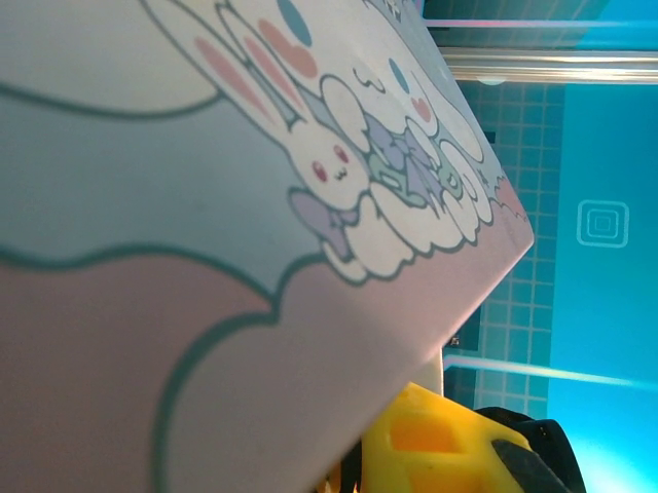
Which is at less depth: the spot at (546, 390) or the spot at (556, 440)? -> the spot at (556, 440)
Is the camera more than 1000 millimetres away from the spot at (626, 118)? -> no
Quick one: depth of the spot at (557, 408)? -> roughly 618 millimetres
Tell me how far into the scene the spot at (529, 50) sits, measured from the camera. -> roughly 650 millimetres
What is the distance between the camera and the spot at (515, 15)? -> roughly 583 millimetres
